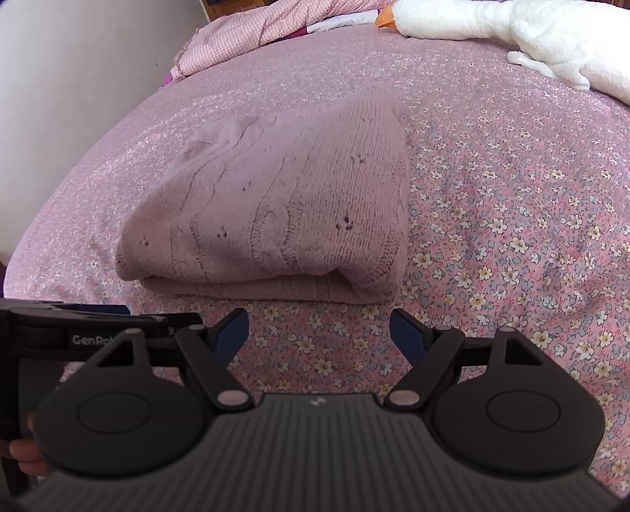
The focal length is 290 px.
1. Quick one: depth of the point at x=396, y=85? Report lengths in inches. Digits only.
14.3
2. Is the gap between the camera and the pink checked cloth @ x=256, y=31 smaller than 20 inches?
No.
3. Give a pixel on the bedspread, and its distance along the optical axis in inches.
x=512, y=220, 7.0 inches
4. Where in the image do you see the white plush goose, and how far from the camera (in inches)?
x=512, y=28, 12.9 inches
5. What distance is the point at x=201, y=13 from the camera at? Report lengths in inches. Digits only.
97.9
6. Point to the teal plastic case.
Not in frame.
